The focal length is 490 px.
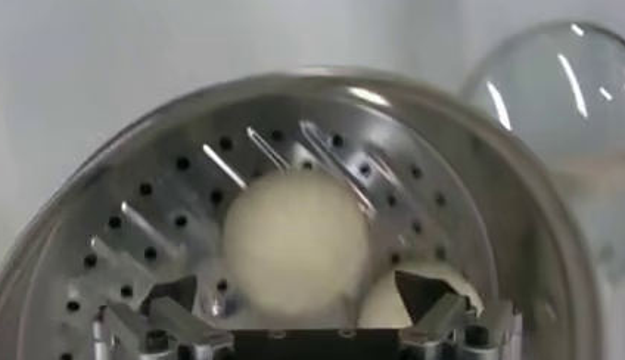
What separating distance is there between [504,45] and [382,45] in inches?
5.09

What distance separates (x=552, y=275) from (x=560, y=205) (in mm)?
39

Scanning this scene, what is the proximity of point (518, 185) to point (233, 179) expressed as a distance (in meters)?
0.146

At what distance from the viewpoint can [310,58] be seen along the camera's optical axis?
430 mm

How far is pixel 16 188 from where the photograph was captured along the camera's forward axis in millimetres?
364

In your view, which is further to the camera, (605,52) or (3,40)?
(605,52)

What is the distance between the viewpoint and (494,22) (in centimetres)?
48.3

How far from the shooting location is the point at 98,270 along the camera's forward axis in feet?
0.829

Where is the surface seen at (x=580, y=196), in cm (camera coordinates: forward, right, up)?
(52.4, 27.6, -1.7)

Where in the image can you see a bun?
[294, 239]

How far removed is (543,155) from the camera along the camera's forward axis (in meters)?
0.511

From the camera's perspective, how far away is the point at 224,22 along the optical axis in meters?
0.403

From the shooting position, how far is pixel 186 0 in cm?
39.1

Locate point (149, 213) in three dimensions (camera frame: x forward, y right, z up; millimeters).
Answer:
(247, -84, -17)

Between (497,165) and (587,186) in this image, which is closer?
(497,165)

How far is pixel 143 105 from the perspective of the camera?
39.0cm

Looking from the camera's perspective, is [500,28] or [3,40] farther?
[500,28]

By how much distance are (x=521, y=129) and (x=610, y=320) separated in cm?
24.3
